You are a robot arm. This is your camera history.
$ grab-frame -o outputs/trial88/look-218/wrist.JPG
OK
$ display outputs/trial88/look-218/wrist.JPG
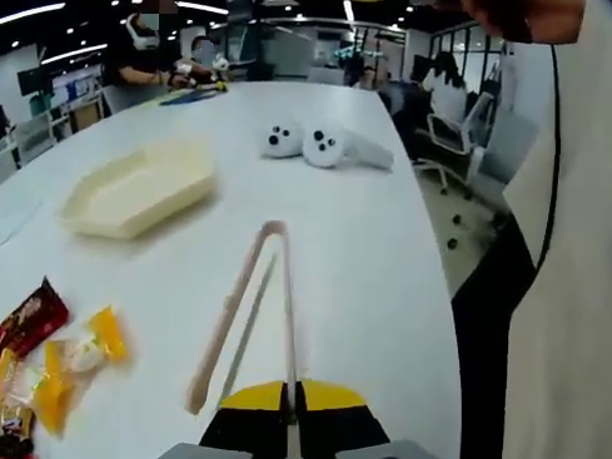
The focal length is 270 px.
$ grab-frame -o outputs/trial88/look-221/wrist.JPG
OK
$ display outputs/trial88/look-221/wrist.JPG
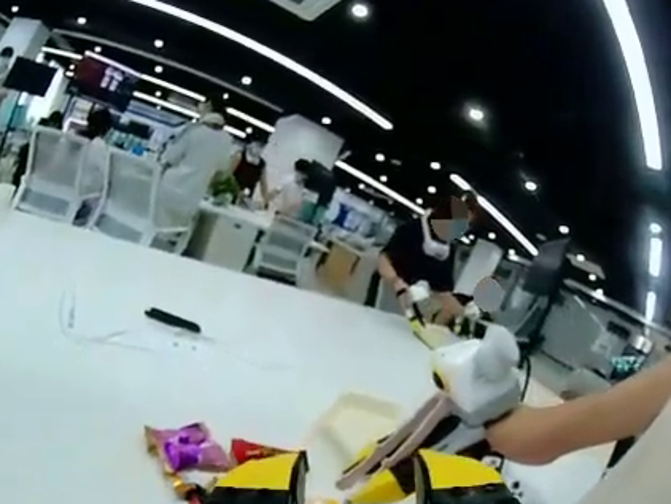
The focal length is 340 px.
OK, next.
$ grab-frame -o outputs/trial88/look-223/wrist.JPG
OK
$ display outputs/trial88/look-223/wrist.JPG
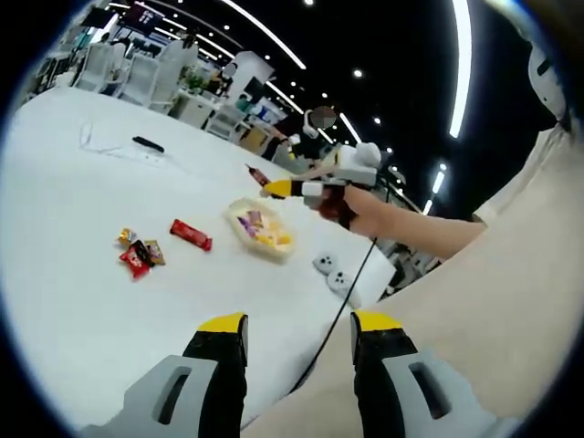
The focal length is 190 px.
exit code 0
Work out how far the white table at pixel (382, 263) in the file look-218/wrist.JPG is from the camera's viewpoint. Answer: 224 millimetres
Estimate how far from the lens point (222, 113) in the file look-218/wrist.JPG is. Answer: 666 millimetres
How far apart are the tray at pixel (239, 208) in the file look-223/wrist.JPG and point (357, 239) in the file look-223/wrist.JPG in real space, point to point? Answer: 991 millimetres
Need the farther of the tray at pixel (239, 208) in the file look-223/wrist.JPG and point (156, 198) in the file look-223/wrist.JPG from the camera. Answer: the tray at pixel (239, 208) in the file look-223/wrist.JPG
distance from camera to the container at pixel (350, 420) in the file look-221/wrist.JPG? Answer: 522 millimetres
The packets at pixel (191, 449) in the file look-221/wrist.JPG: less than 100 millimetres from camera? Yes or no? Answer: no
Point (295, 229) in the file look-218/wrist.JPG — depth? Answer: 253 millimetres
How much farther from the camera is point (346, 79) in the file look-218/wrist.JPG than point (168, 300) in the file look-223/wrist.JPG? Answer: 4183 millimetres
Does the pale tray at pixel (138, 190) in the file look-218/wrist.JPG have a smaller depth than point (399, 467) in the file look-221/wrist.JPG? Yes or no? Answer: no
